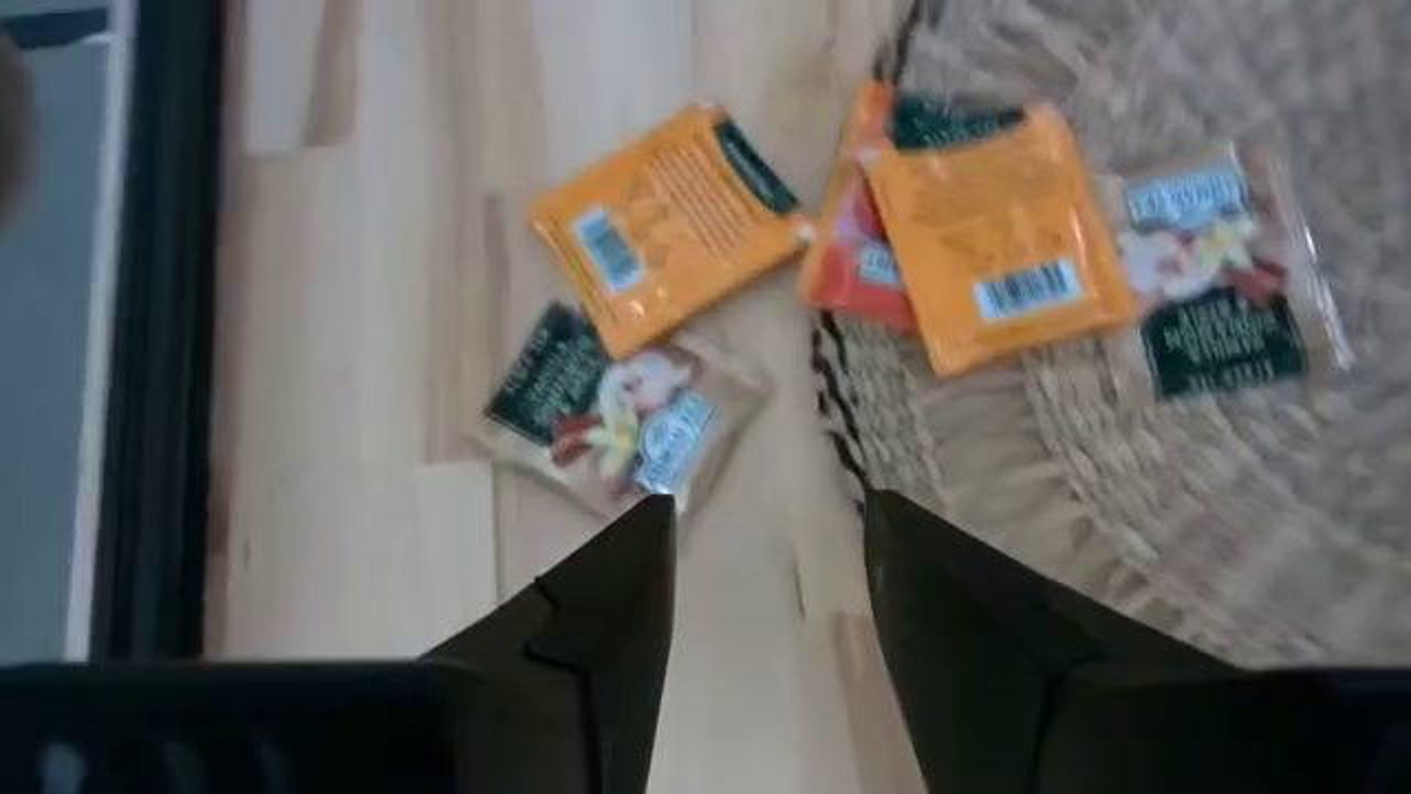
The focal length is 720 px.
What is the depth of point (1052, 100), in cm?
22.8
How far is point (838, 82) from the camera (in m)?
0.240
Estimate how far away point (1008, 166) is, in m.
0.216
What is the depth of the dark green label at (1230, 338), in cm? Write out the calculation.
True size ≈ 4.3 cm
Edge pixels: (1150, 357), (1296, 323)
Size in pixels = √((1296 − 1150)² + (357 − 323)²) = 150 px
Depth = focal length × true size ÷ size in pixels = 720 × 4.3 ÷ 150 = 20.6 cm
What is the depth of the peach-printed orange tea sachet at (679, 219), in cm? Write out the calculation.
True size ≈ 7.3 cm
Edge pixels: (574, 283), (769, 166)
Size in pixels = √((769 − 574)² + (283 − 166)²) = 227 px
Depth = focal length × true size ÷ size in pixels = 720 × 7.3 ÷ 227 = 23.2 cm
